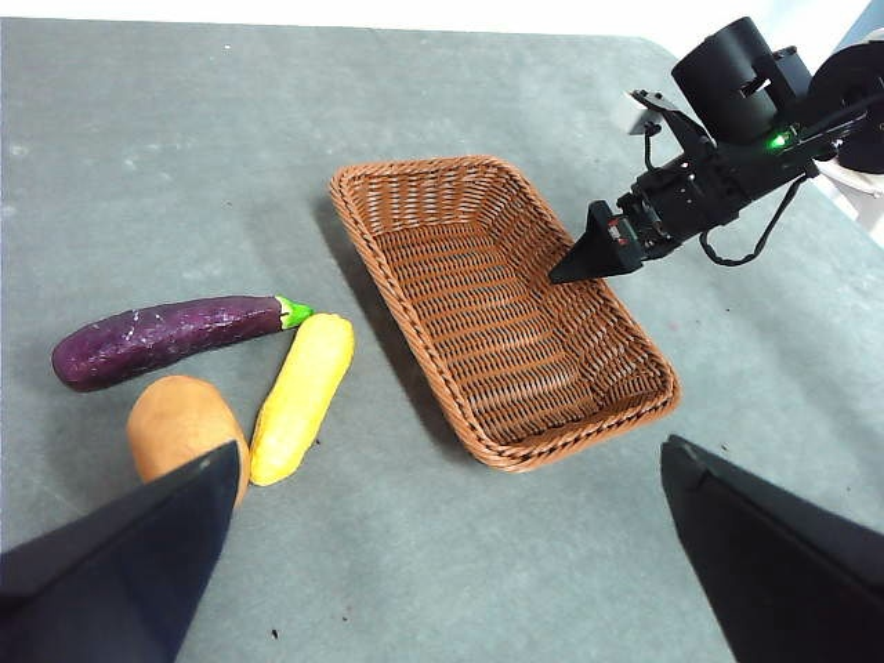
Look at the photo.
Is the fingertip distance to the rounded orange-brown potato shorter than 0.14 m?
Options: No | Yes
No
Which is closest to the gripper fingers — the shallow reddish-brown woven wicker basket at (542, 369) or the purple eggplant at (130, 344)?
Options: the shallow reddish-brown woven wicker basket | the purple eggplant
the purple eggplant
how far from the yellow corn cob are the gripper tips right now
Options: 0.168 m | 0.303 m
0.303 m
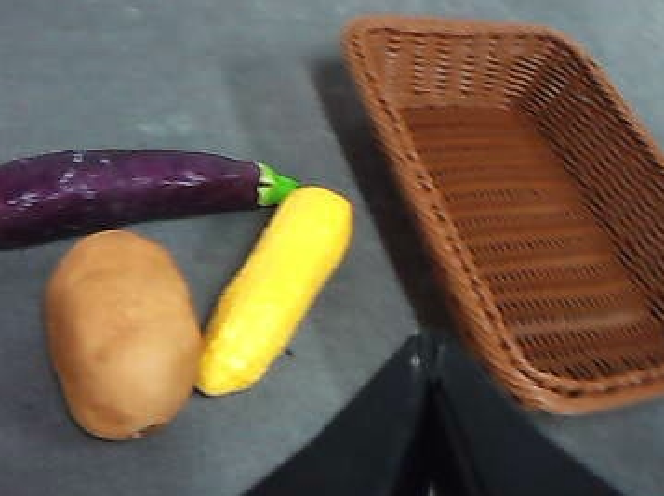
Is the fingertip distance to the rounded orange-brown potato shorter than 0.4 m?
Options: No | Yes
Yes
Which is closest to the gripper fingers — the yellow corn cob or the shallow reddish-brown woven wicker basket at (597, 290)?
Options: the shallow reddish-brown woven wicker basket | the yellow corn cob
the yellow corn cob
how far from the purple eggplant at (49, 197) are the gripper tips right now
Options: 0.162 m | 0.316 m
0.316 m
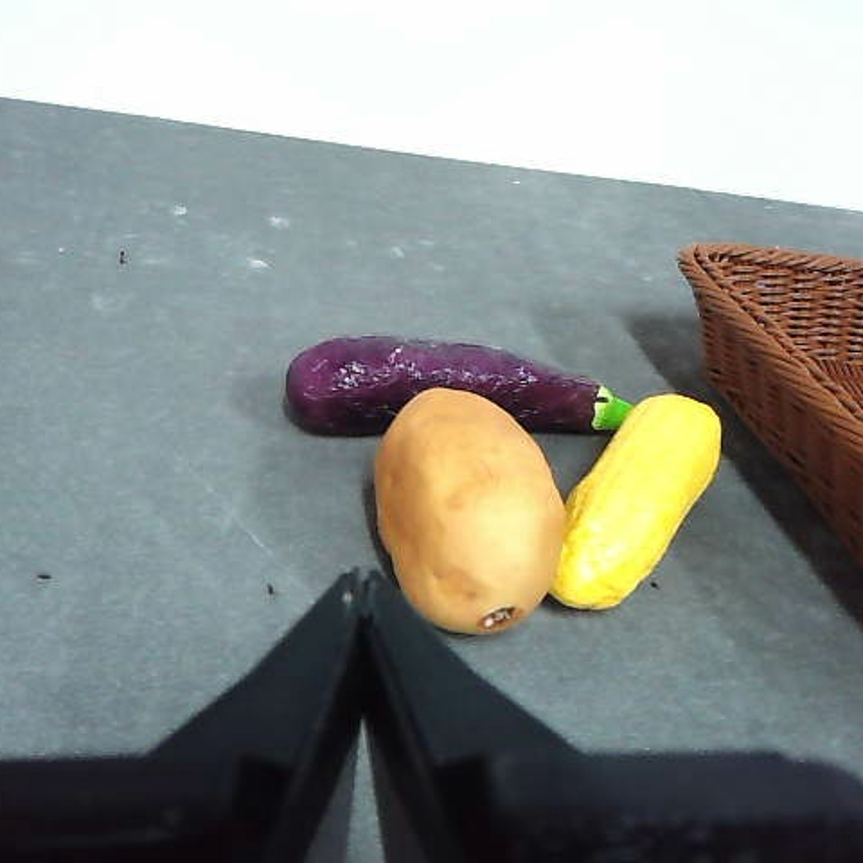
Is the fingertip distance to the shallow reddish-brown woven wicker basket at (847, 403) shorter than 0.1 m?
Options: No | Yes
No
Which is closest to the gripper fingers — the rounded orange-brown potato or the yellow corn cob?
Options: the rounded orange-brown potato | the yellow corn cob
the rounded orange-brown potato
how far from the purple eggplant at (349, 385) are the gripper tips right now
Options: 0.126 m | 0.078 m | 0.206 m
0.206 m
